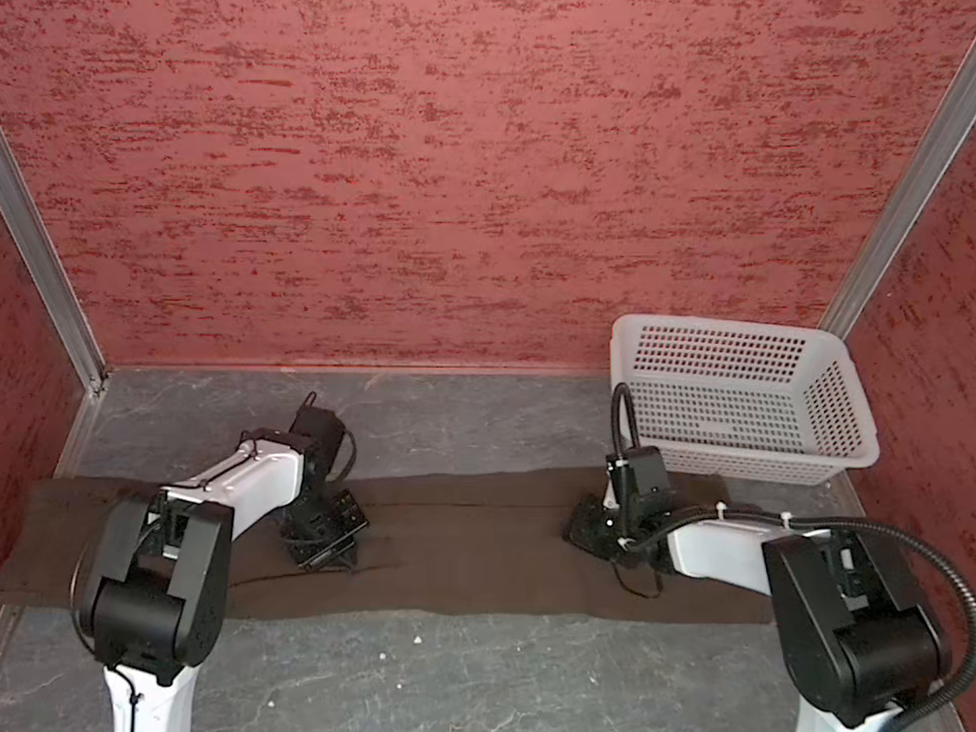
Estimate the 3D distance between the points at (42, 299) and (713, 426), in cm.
104.1
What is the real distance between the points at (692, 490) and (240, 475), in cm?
71.3
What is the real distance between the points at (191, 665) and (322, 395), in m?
0.683
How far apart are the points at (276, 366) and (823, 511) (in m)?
0.877
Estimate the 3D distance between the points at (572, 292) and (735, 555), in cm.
58.8
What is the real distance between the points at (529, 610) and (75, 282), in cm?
82.9
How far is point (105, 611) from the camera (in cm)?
56.4
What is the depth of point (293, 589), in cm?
95.3
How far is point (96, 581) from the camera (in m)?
0.570
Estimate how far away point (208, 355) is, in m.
1.257
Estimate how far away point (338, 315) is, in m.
1.185
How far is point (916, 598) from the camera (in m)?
0.542
